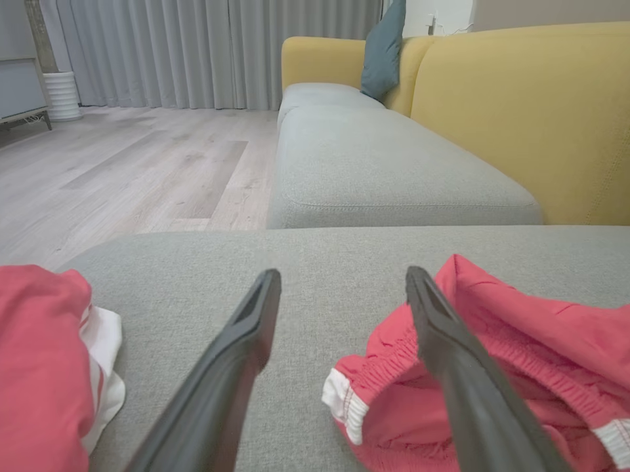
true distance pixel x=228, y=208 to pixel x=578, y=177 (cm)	116.3
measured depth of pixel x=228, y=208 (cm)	135.4
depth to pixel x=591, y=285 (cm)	29.3
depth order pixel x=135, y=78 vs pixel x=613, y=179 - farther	pixel x=135, y=78
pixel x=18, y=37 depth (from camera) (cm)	254.3
